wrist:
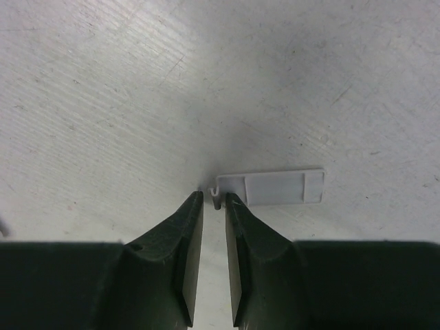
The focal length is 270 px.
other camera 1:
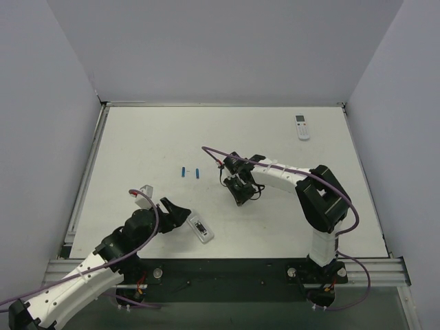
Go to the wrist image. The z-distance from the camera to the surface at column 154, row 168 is 5.6 inches.
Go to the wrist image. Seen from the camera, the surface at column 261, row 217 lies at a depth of 6.3 inches.
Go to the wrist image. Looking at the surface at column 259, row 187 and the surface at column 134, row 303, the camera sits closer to the surface at column 134, row 303.
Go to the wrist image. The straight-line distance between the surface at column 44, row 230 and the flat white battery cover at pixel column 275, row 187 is 6.3 inches.
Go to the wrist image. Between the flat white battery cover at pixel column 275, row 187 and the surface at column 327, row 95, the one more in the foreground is the surface at column 327, row 95.
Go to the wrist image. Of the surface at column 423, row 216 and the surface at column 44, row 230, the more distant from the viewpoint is the surface at column 44, row 230.
